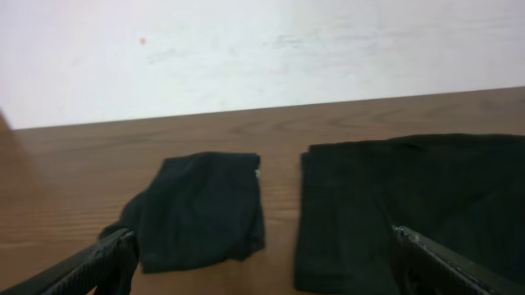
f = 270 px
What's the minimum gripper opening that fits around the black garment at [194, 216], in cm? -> Approx. 16.9 centimeters.
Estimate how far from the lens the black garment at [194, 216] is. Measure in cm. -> Approx. 29.7 centimeters.
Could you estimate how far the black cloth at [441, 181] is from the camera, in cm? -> Approx. 34.7 centimeters.
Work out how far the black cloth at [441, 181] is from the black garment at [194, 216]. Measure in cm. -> Approx. 31.7 centimeters.
